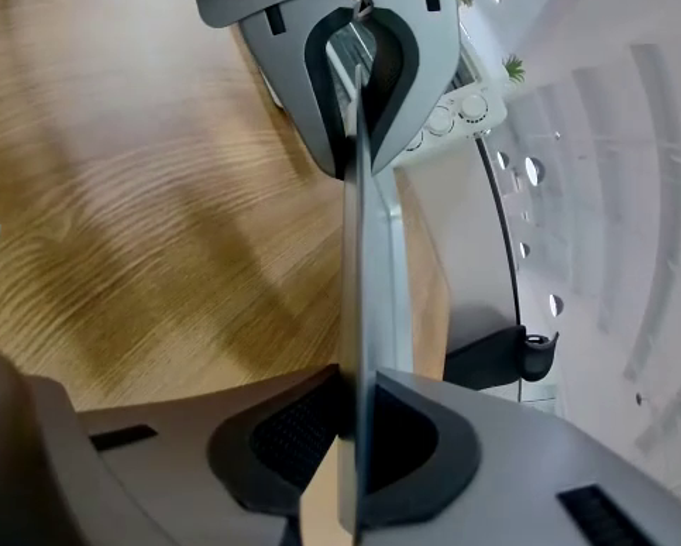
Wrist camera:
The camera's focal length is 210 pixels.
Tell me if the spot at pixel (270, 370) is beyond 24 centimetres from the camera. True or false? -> False.
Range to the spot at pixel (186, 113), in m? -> 0.124 metres.
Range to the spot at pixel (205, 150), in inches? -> 5.4 inches.
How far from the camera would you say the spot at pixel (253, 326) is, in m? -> 0.146 metres.
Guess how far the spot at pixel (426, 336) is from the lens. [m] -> 0.437 metres.
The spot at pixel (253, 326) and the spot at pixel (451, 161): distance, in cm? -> 66.9 centimetres.
